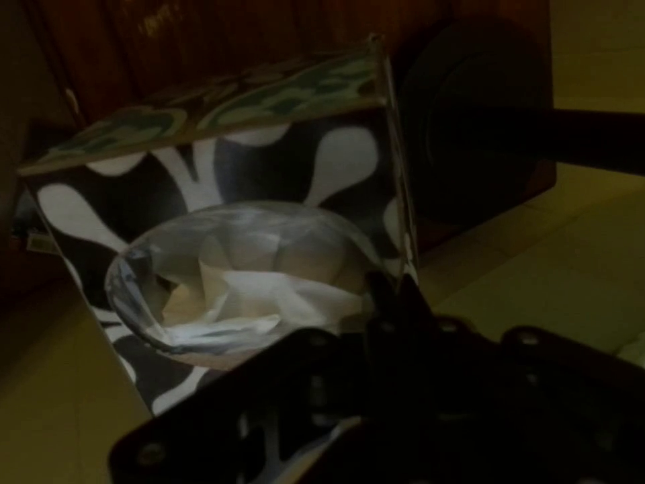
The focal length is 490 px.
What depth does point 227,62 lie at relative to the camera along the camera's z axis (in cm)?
31.2

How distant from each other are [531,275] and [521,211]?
0.115 meters

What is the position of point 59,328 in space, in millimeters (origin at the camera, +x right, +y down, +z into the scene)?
(-334, 110, 613)

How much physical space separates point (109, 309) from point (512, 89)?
33.7cm

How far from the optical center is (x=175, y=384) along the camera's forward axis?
182 millimetres

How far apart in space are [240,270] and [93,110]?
0.184m

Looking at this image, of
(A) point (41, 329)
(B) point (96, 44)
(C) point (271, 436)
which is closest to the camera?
(C) point (271, 436)

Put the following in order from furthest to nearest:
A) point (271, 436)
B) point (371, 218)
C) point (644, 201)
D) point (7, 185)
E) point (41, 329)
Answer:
point (7, 185) → point (41, 329) → point (644, 201) → point (371, 218) → point (271, 436)

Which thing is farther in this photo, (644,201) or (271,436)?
(644,201)

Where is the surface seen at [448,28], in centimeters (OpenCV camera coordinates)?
(8.7, -14.9, 34.9)

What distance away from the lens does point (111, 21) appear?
10.73 inches

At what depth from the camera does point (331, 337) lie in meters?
0.121

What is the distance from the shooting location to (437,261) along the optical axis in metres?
0.457

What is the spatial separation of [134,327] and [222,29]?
21.0cm

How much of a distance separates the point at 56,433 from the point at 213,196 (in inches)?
15.21

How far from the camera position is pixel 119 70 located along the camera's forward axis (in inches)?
11.09

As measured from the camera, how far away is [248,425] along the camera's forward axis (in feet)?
0.310

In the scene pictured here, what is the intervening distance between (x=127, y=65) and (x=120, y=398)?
303mm

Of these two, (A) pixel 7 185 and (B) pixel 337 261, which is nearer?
(B) pixel 337 261

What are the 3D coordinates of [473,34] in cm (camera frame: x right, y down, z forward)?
(10.8, -14.9, 35.9)

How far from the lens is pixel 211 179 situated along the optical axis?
0.146 meters

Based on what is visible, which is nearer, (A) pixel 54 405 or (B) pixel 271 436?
(B) pixel 271 436

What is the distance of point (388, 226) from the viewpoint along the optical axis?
0.496ft
